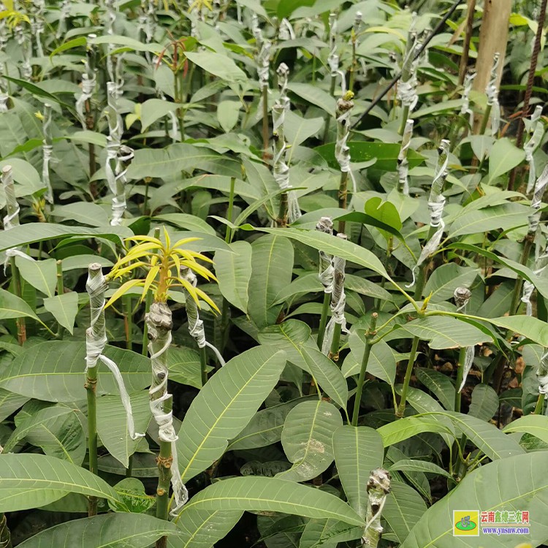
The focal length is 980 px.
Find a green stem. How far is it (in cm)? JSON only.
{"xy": [364, 367], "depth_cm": 91.0}
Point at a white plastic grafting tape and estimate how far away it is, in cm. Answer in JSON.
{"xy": [161, 394], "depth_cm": 76.5}
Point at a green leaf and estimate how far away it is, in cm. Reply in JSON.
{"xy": [271, 499], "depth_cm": 79.0}
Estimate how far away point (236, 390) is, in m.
0.885
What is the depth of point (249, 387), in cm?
88.7
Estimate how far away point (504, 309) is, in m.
1.187
